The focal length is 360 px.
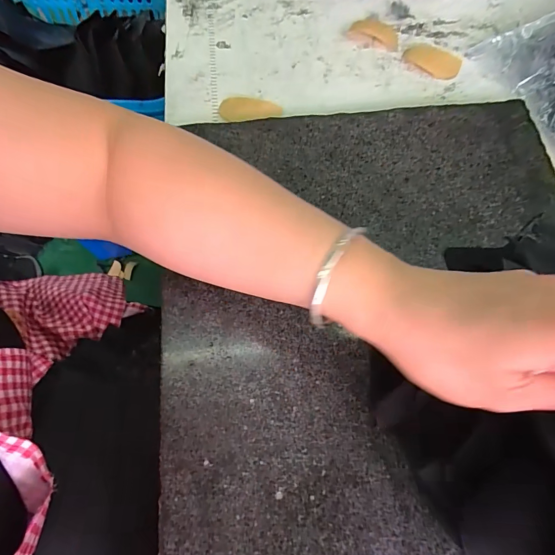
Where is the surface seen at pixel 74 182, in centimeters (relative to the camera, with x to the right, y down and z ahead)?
(-11.8, -5.5, 20.8)

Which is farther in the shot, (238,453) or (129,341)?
(129,341)

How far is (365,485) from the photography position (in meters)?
0.263

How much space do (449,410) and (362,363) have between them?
3.06 inches

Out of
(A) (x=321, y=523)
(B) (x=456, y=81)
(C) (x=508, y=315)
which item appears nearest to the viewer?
(C) (x=508, y=315)

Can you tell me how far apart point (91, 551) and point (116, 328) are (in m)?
0.203

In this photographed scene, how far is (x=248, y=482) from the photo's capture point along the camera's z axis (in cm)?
25.8

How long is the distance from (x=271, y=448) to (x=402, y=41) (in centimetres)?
47.7

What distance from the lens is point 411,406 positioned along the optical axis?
242mm

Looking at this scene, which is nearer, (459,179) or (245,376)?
(245,376)

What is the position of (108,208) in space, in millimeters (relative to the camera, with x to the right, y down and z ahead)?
(-104, -42, 221)

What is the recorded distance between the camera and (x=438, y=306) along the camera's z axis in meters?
0.177

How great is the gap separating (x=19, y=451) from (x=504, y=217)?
422 mm

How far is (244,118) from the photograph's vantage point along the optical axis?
379 millimetres

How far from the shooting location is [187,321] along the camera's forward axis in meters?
0.296

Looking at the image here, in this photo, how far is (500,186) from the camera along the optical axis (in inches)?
14.41

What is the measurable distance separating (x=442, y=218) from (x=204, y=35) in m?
0.344

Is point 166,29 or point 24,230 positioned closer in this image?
point 24,230

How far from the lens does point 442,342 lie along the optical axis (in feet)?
0.563

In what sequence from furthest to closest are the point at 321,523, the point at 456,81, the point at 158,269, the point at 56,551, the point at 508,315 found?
the point at 158,269 > the point at 456,81 > the point at 56,551 > the point at 321,523 > the point at 508,315

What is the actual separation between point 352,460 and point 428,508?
0.199 ft

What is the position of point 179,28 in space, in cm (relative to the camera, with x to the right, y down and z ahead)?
(-11.7, -29.5, 44.1)

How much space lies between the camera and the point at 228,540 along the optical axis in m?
0.244
